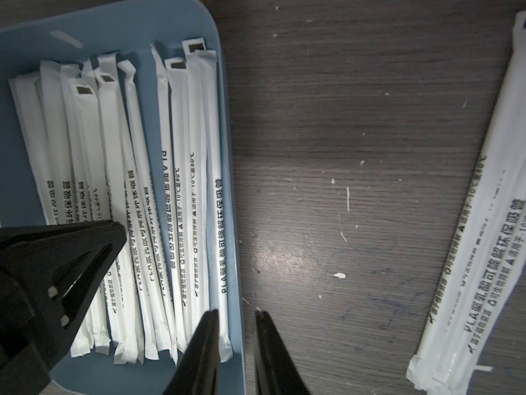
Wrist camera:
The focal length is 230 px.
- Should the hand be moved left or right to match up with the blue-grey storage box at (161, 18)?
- Left.
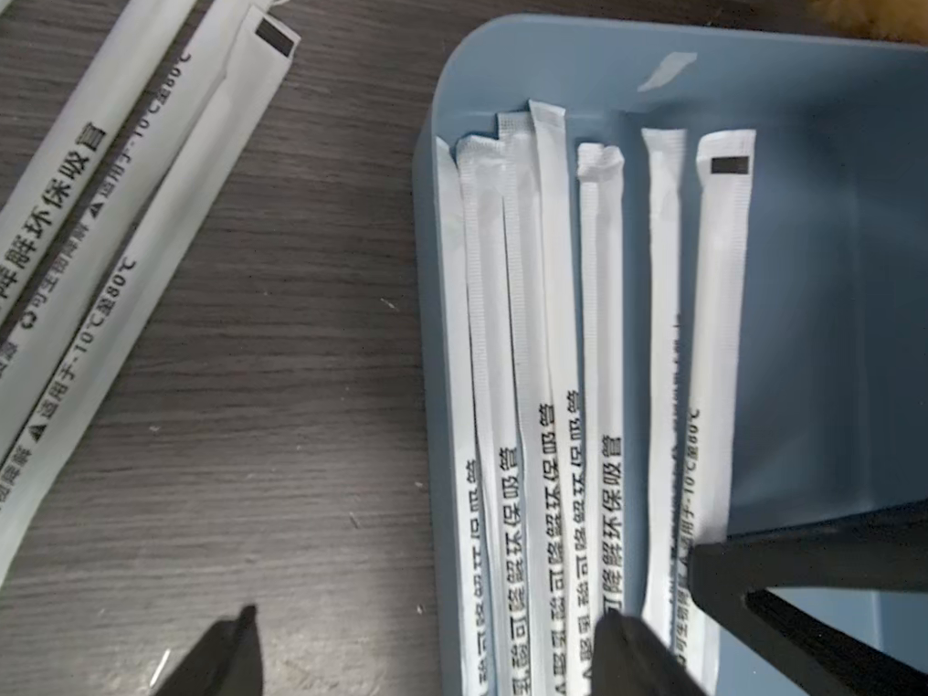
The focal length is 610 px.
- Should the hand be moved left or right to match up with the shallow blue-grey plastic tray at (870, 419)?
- Right.
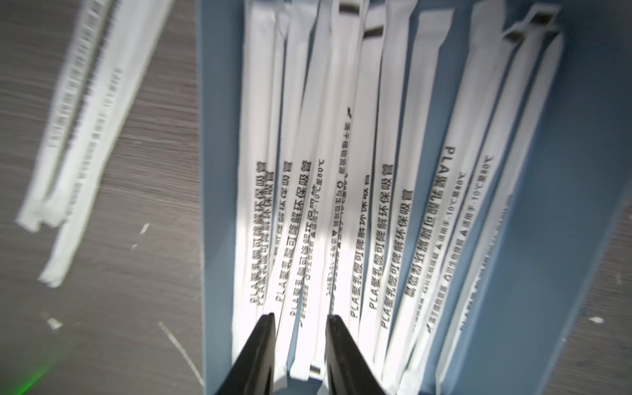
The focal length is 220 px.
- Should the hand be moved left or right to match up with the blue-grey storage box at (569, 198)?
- Right.
